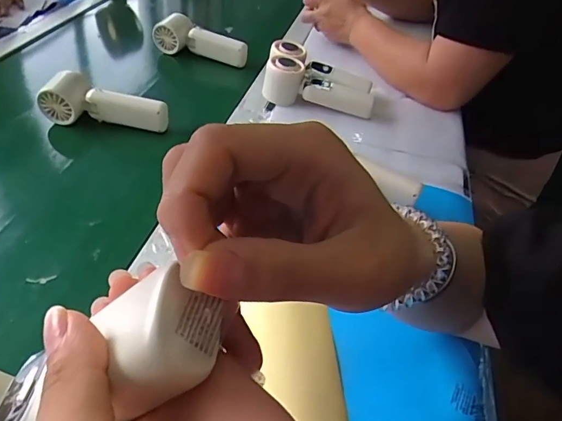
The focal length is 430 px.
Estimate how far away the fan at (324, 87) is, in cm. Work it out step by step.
Opposite edges: (264, 78), (374, 97)
Real size ≈ 16.5 cm
Size in pixels = √((374 - 264)² + (97 - 78)²) = 112 px
Distance from the camera = focal length × real size / size in pixels = 430 × 16.5 / 112 = 63.3 cm
